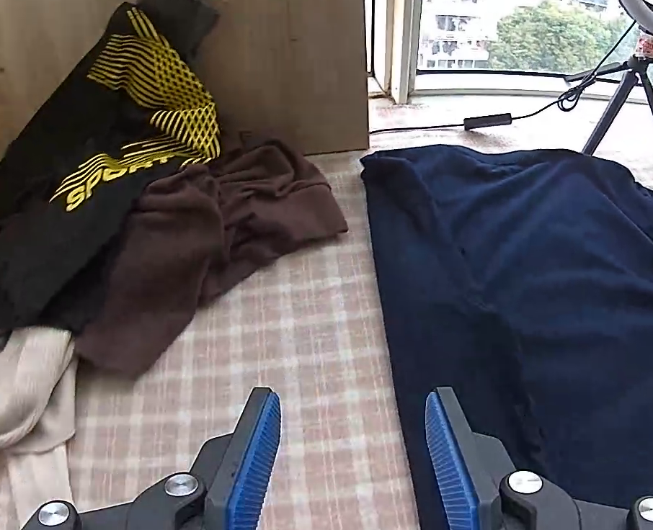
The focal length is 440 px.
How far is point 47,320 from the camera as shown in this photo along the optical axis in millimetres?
338

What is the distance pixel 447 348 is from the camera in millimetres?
339

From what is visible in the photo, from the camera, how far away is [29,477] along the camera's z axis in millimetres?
281

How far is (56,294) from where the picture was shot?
34.6 cm

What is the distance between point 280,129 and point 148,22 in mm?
213

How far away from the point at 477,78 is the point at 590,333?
468 millimetres

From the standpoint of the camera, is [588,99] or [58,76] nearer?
[58,76]

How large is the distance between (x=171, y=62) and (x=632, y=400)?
55.4 centimetres

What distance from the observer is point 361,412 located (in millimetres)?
324

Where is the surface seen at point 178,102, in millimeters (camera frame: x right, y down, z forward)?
(-164, -179, 448)

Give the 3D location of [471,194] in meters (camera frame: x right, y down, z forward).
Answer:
(0.156, -0.078, 0.462)

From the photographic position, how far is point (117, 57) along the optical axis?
423mm

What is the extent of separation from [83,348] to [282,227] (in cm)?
21.9

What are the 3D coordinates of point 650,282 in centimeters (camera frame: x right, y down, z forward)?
(33.5, 1.5, 37.3)

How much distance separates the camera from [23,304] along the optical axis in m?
0.336

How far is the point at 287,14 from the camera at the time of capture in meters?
0.450

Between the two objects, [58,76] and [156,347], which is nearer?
[156,347]

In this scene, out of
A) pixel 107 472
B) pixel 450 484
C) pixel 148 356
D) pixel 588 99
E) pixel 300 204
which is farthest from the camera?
pixel 588 99

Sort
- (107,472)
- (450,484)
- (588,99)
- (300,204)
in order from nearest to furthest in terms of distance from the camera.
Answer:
(450,484), (107,472), (300,204), (588,99)

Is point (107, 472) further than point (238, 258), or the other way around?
point (238, 258)

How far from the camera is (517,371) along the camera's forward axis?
324mm

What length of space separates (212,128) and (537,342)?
0.379 metres

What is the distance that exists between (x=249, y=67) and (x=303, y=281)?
0.270 meters
